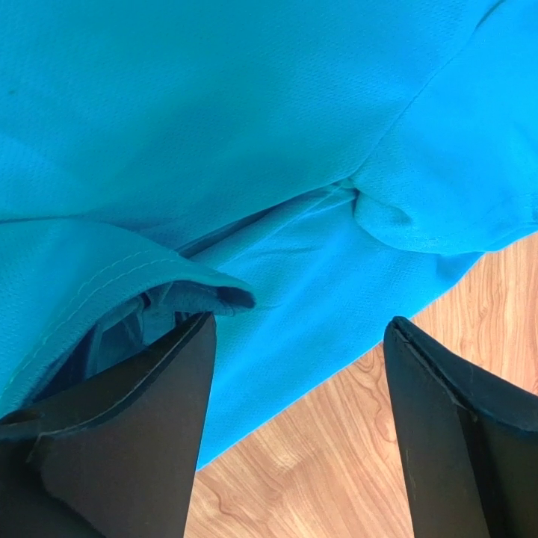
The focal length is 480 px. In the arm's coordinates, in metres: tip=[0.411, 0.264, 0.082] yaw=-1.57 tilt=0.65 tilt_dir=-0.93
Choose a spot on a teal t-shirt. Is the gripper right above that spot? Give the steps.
Teal t-shirt: at (118, 163)
Going straight down, the gripper lands at: (236, 262)
Gap right in the image ≈ -0.034 m
Gap up in the image ≈ 0.042 m
Image right, in the arm's axes = (cos(yaw), sin(yaw)) = (cos(-1.57), sin(-1.57)) = (0.001, -1.000)
Image up, in the arm's axes = (-sin(yaw), cos(yaw)) = (1.000, 0.001)
Move = gap right · image right + gap up · image up = -0.034 · (0.001, -1.000) + 0.042 · (1.000, 0.001) = (0.042, 0.034) m
Target = tip + move = (0.411, 0.264) + (0.042, 0.034) = (0.453, 0.298) m
Distance to move = √(0.042² + 0.034²) = 0.054 m
Lined up (within 0.02 m)? 0.054 ≥ 0.02, so no
